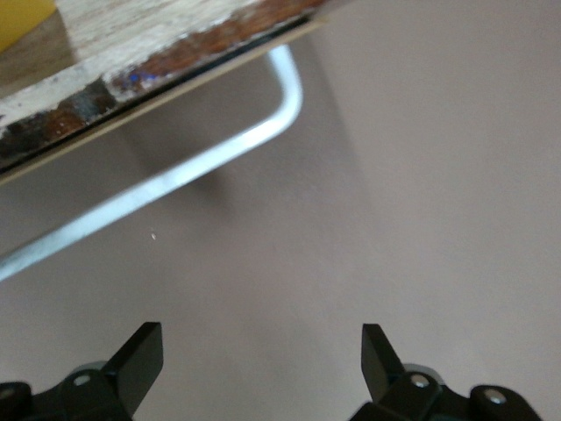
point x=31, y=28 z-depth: 22.7 cm.
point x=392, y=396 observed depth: 10.0 cm.
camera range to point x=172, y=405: 32.5 cm.
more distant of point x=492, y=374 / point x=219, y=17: Point x=492, y=374.
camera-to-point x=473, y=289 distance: 37.8 cm.
